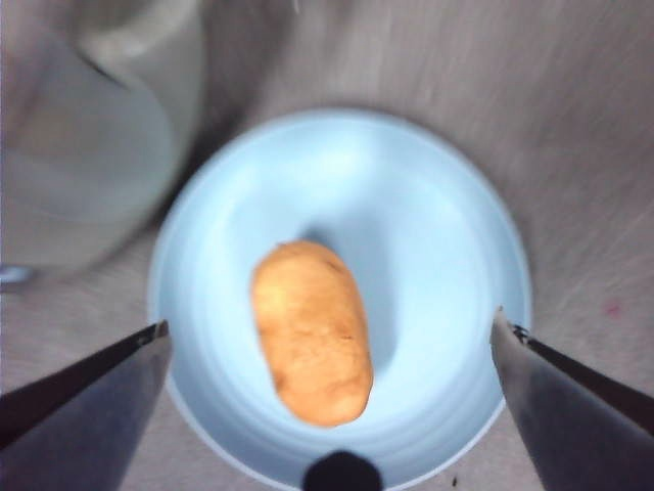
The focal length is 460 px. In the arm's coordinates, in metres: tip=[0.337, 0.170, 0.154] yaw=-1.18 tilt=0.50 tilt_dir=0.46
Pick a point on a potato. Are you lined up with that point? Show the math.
Potato: at (310, 316)
Spot straight below the gripper: (340, 322)
Error right in the picture: about -0.013 m
Error up in the picture: about 0.002 m
Picture right, in the arm's axes = (cos(yaw), sin(yaw)) = (cos(-1.18), sin(-1.18)) = (0.381, -0.925)
Picture up, in the arm's axes = (-sin(yaw), cos(yaw)) = (0.925, 0.381)
Move = error right * picture right + error up * picture up = -0.013 * (0.381, -0.925) + 0.002 * (0.925, 0.381) = (-0.003, 0.013) m
Target = tip + move = (0.337, 0.170) + (-0.003, 0.013) = (0.334, 0.183) m
Length of the move = sqrt((-0.003)^2 + 0.013^2) = 0.013 m
Lined up (within 0.02 m)? 0.013 < 0.02, so yes
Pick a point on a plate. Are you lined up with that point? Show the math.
Plate: at (362, 183)
Spot straight below the gripper: (340, 322)
Error right in the picture: about 0.012 m
Error up in the picture: about 0.076 m
Picture right, in the arm's axes = (cos(yaw), sin(yaw)) = (cos(-1.18), sin(-1.18)) = (0.381, -0.925)
Picture up, in the arm's axes = (-sin(yaw), cos(yaw)) = (0.925, 0.381)
Move = error right * picture right + error up * picture up = 0.012 * (0.381, -0.925) + 0.076 * (0.925, 0.381) = (0.075, 0.018) m
Target = tip + move = (0.337, 0.170) + (0.075, 0.018) = (0.412, 0.188) m
Length of the move = sqrt(0.075^2 + 0.018^2) = 0.077 m
Lined up (within 0.02 m)? 0.077 >= 0.02, so no
